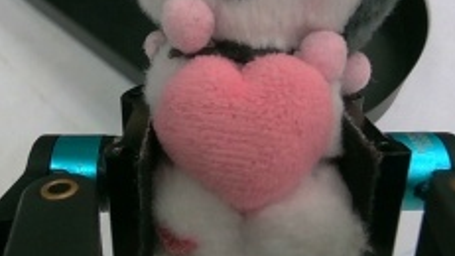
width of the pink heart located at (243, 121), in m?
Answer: I'd say 0.028m.
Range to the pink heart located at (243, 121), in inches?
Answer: 2.7in, roughly.
